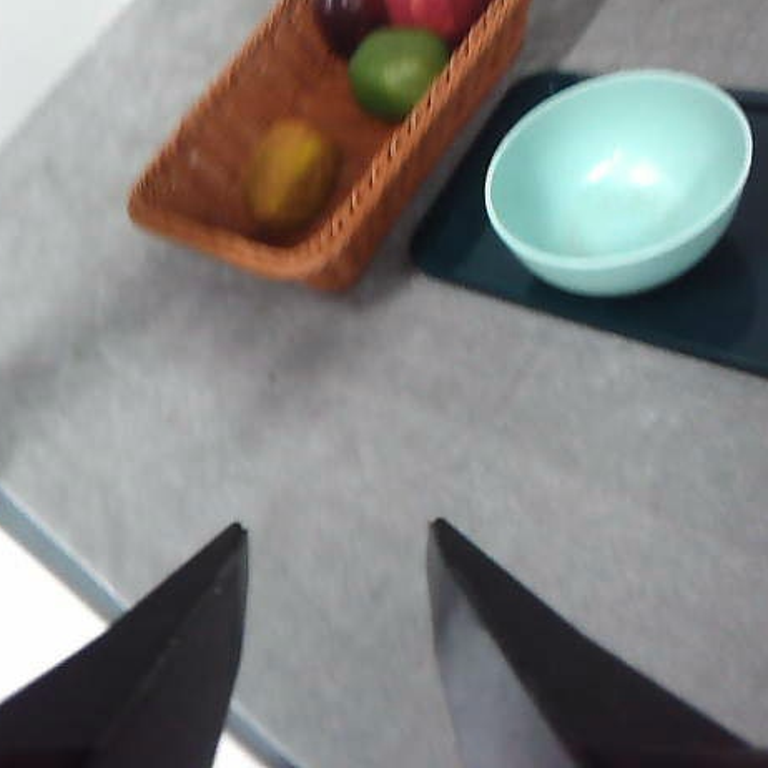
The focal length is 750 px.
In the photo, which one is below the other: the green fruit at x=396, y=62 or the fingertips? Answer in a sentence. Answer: In the photo, the fingertips are below the green fruit at x=396, y=62.
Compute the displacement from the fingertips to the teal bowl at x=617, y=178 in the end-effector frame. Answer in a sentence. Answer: Measured from the fingertips in the gripper frame, the teal bowl lies 155 mm to the right, 19 mm up and 316 mm forward.
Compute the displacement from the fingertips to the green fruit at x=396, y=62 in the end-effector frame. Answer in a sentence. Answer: Measured from the fingertips in the gripper frame, the green fruit at x=396, y=62 lies 39 mm to the right, 80 mm up and 405 mm forward.
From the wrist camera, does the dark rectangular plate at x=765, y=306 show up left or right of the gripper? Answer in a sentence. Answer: The lateral correction needed for the dark rectangular plate is to the right.
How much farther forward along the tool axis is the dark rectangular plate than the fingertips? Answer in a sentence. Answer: The remaining forward travel before the fingers are even with the dark rectangular plate is 231 mm.
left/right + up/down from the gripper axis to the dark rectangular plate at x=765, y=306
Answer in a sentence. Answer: The in-plane displacement from the gripper axis to the dark rectangular plate at x=765, y=306 amounts to 199 mm to the right and 28 mm down.
